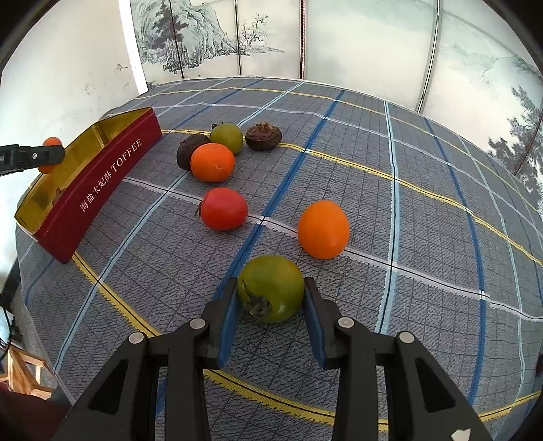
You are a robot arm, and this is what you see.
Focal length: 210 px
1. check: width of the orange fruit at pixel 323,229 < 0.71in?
No.
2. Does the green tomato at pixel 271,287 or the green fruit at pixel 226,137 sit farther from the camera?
green fruit
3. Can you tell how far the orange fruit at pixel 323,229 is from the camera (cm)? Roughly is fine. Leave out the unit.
12
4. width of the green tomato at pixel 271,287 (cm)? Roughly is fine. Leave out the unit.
3
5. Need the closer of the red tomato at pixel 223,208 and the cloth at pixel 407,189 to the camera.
red tomato
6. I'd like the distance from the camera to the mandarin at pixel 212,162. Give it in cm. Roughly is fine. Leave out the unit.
17
